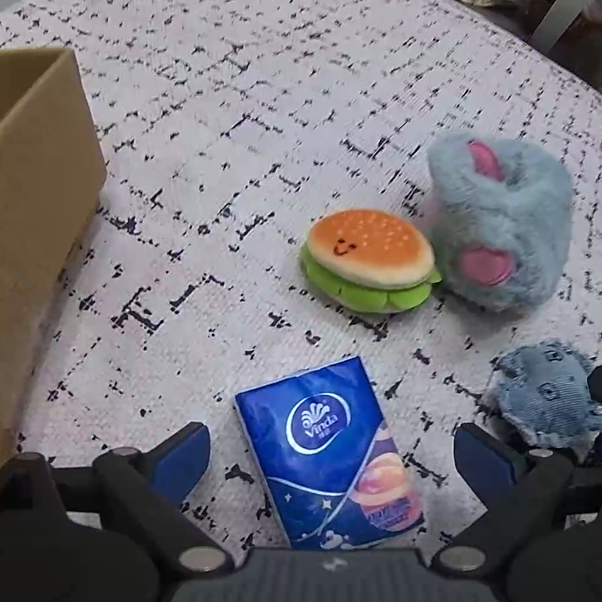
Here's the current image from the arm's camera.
**Suppose the gripper picks items starting from the bottom of the frame and working up. Which of the fluffy blue plush at (501, 233) or the blue tissue pack does it pick first?**
the blue tissue pack

**Which of the blue tissue pack or the fluffy blue plush at (501, 233) does not have the other one to its left, from the camera's view?**
the blue tissue pack

**Measured horizontally, which side edge of the photo is a longer distance from the denim plush at (544, 397): right or left?**
left

**Reading the objects left to right like words in a sentence, does the denim plush at (544, 397) come before or after the burger plush at (368, 260)?**
after

**If the fluffy blue plush at (501, 233) were nudged slightly to the left from the camera's view, would the fluffy blue plush at (501, 233) and the blue tissue pack end up further apart or closer together?**
closer together

**With y pointing up, when moving the mouse from the denim plush at (544, 397) to the burger plush at (368, 260), is the vertical offset positive or negative?**
positive

